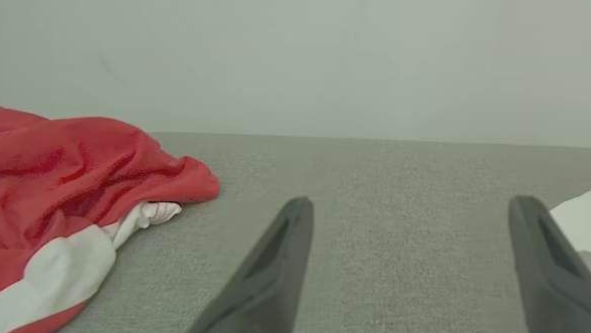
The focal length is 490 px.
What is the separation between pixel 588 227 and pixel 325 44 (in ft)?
1.407

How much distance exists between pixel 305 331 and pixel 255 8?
0.471m

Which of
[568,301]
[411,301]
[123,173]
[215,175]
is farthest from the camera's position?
[215,175]

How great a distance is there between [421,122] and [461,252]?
38.1 centimetres

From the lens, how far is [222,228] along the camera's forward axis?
351mm

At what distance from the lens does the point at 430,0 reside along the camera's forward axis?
592 millimetres

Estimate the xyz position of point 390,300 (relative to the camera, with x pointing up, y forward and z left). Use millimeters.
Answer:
(-76, 268, -53)

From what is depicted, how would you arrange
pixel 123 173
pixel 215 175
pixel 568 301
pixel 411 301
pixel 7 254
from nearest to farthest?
1. pixel 568 301
2. pixel 411 301
3. pixel 7 254
4. pixel 123 173
5. pixel 215 175

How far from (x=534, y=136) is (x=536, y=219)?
61.8cm

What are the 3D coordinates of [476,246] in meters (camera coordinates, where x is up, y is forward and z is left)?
(-0.053, 0.302, -0.118)

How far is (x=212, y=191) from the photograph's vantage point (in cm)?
39.1

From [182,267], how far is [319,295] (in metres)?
0.090

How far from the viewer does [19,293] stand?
0.284 meters

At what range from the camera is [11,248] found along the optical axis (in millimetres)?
306

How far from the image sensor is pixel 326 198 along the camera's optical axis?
0.375m

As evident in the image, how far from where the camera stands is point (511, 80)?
0.612 m

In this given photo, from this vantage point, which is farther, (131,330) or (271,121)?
(271,121)

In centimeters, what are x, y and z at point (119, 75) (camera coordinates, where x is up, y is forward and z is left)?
(11.5, 69.5, 22.2)

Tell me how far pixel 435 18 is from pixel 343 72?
136mm

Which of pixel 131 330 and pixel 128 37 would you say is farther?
pixel 128 37

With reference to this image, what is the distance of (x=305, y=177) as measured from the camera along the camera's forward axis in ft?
1.353

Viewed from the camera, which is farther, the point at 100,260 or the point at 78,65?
the point at 78,65

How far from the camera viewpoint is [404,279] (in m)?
0.282
